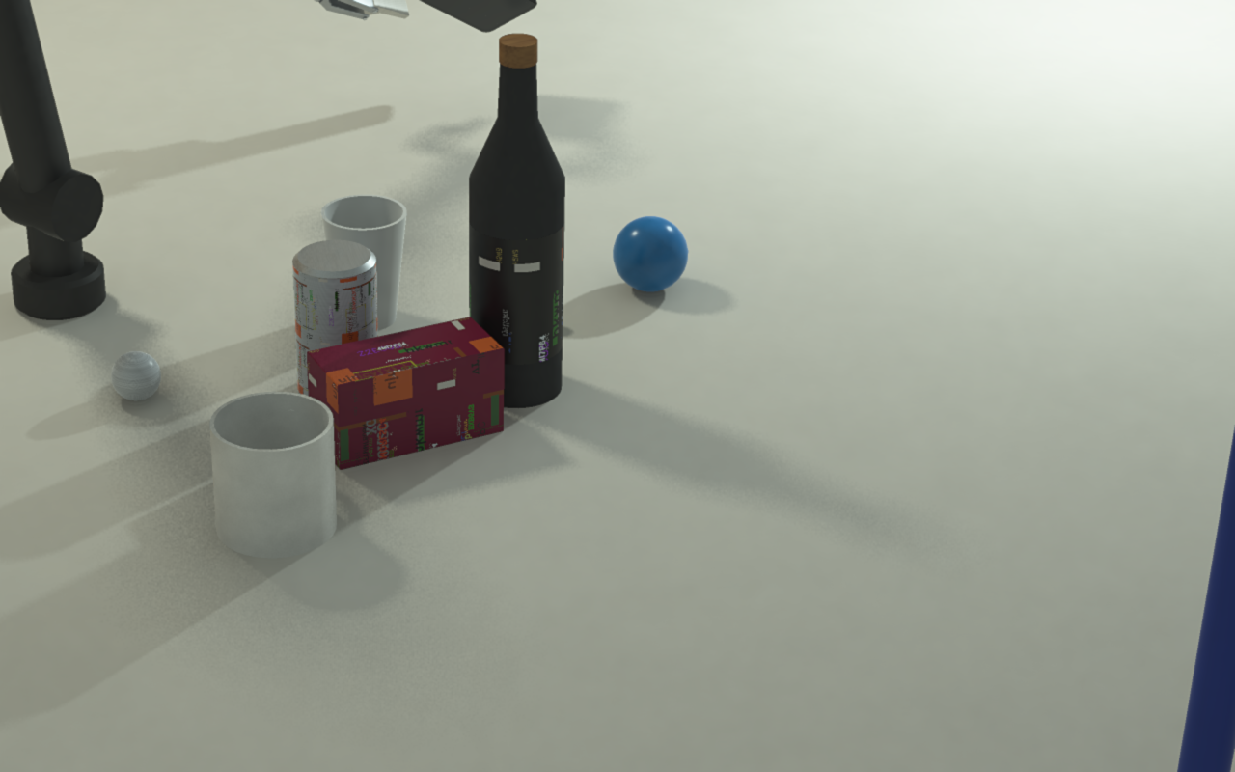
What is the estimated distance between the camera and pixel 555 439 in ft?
6.45

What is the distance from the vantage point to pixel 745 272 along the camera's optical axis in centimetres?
224.2

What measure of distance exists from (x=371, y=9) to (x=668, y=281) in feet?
1.58

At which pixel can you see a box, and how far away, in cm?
[409,390], 191.3 cm

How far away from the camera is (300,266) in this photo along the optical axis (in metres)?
1.95

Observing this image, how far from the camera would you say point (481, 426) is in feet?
6.44

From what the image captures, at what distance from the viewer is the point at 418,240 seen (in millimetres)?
2283

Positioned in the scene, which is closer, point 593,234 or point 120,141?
point 593,234

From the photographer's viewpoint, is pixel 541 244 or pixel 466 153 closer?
pixel 541 244

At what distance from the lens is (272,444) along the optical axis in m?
1.86

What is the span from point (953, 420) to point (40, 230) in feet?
2.56

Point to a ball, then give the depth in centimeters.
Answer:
(650,254), 216.0 centimeters

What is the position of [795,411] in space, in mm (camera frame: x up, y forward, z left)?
(-21, 2017, -145)

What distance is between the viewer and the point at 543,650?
1709mm

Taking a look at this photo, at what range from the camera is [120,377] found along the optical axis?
6.501 ft

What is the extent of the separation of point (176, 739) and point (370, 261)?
0.49 meters

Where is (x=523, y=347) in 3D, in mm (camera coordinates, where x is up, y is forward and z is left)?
(30, 1984, 75)

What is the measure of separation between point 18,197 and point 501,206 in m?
0.44

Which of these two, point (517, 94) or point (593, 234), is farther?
point (593, 234)
